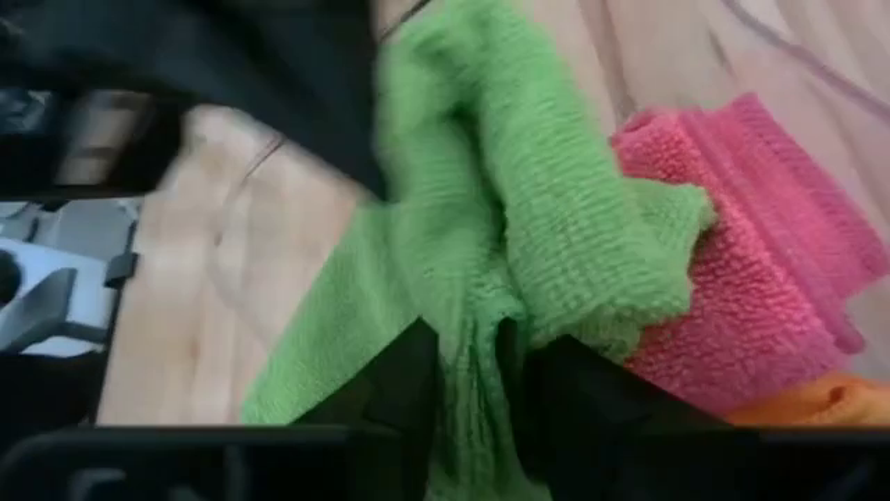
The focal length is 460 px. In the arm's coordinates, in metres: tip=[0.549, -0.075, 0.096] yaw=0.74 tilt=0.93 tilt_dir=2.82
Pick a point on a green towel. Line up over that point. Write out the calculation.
Green towel: at (536, 241)
Where the gripper would land: (488, 329)
Offset right in the image: about 0.021 m
Offset up in the image: about 0.011 m
Image right, in the arm's axes = (cos(yaw), sin(yaw)) = (cos(0.74), sin(0.74)) = (0.738, 0.674)
Image up, in the arm's axes = (-sin(yaw), cos(yaw)) = (-0.674, 0.738)
Move = offset right * image right + offset up * image up = 0.021 * (0.738, 0.674) + 0.011 * (-0.674, 0.738) = (0.008, 0.022) m
Goal = tip + move = (0.549, -0.075) + (0.008, 0.022) = (0.557, -0.053) m
Distance to move = sqrt(0.008^2 + 0.022^2) = 0.023 m
Lined up to begin with (within 0.02 m)? 0.023 >= 0.02, so no
